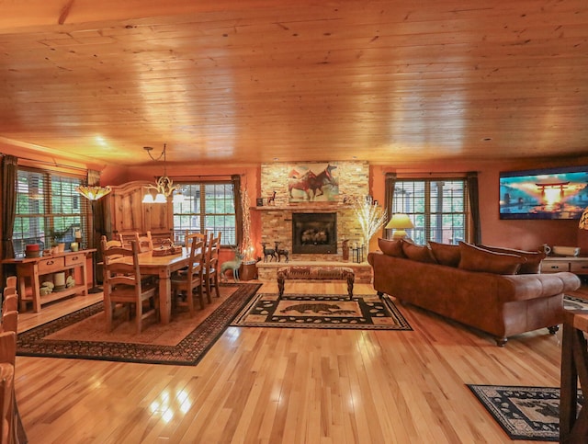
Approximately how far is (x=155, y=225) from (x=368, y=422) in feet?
19.3

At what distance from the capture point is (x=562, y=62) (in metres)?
2.32

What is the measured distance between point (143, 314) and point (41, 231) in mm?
3044

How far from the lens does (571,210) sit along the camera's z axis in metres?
5.93

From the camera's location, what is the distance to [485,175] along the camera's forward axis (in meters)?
6.70

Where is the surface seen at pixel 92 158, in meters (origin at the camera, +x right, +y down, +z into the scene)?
(-4.01, -1.26, 6.09)

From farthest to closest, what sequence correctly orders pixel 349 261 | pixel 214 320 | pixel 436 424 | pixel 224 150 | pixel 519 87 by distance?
1. pixel 349 261
2. pixel 224 150
3. pixel 214 320
4. pixel 519 87
5. pixel 436 424

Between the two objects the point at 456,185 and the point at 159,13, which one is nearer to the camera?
the point at 159,13

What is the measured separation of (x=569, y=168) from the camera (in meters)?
5.87

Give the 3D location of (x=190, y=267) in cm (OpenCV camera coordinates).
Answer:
(-136, 59, 404)

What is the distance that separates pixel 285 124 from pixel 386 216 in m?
3.76

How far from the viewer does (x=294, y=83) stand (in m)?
2.68

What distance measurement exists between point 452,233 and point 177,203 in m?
6.43

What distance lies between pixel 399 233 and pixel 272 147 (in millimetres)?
2974

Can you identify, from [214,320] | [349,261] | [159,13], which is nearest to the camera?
[159,13]

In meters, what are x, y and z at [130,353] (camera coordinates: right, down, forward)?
(-1.63, 1.32, 3.07)

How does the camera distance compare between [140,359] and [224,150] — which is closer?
[140,359]

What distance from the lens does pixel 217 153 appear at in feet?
19.3

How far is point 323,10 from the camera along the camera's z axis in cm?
171

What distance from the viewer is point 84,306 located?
4727mm

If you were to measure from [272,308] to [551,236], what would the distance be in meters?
6.15

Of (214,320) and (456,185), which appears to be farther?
(456,185)

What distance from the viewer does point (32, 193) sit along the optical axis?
5.03 meters
